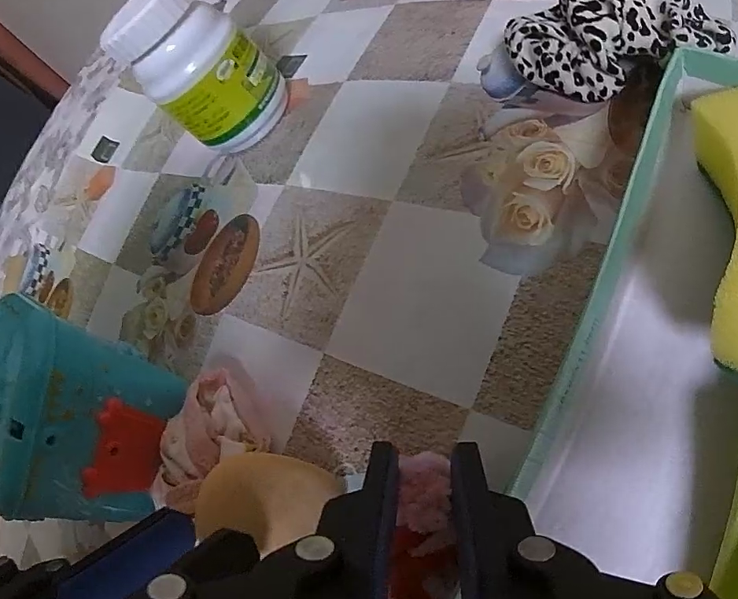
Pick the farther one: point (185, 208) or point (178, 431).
Point (185, 208).
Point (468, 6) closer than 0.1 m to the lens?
No.
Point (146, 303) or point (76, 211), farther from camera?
Point (76, 211).
